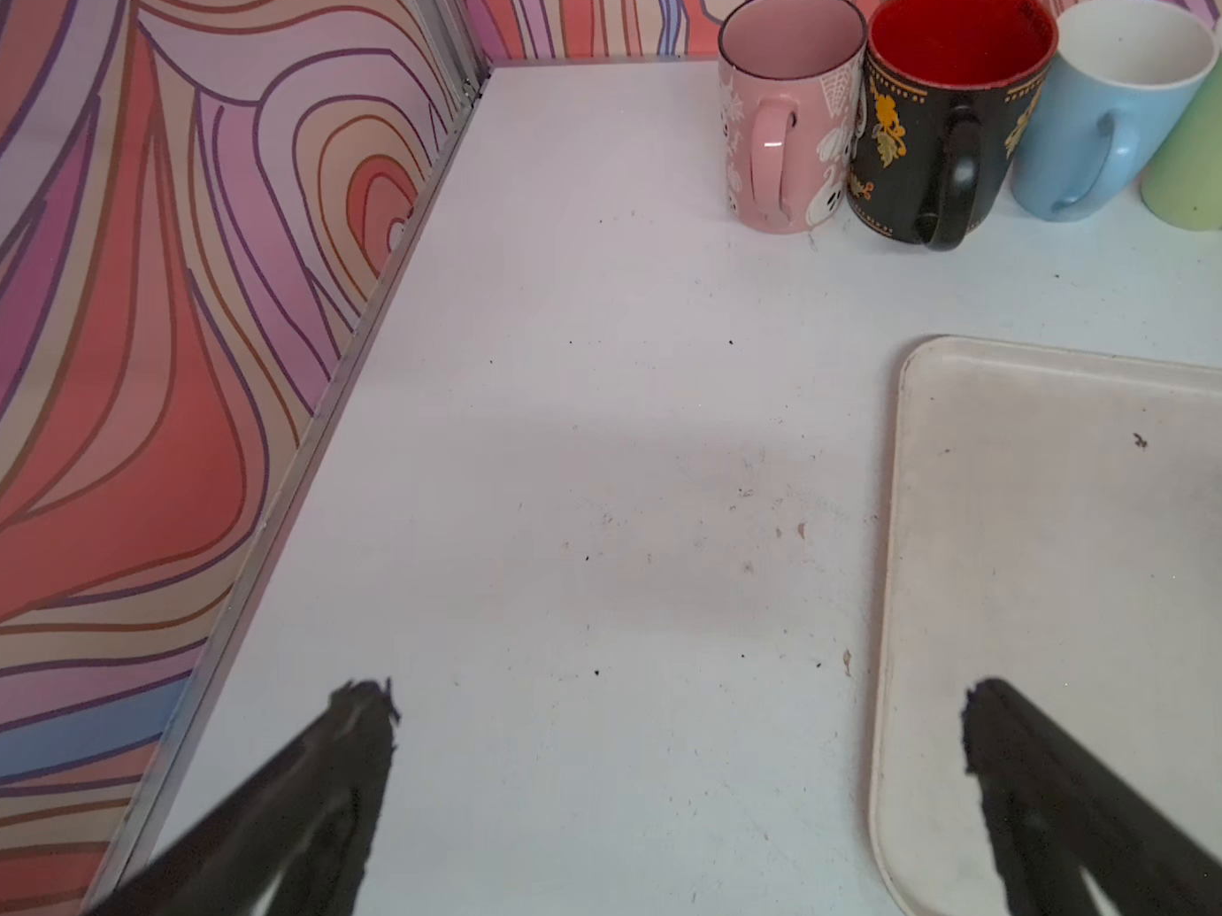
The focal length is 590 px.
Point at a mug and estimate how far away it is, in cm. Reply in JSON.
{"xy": [959, 38], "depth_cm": 38.0}
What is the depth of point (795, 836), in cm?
25.8
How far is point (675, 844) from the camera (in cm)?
26.2
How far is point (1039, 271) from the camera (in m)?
0.39
